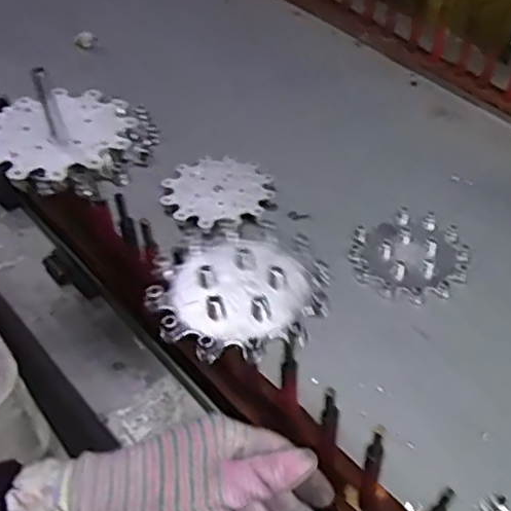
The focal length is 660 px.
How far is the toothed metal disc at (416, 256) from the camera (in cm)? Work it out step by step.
Edge pixels: (347, 256), (471, 256)
Real size ≈ 15.4 cm
Apparent size = 471 - 347 = 124 px
Distance from the camera = focal length * real size / apparent size = 660 * 15.4 / 124 = 82.0 cm
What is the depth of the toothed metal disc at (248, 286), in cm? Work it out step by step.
Edge pixels: (146, 294), (326, 294)
Real size ≈ 15.0 cm
Apparent size = 326 - 146 = 180 px
Distance from the camera = focal length * real size / apparent size = 660 * 15.0 / 180 = 55.0 cm
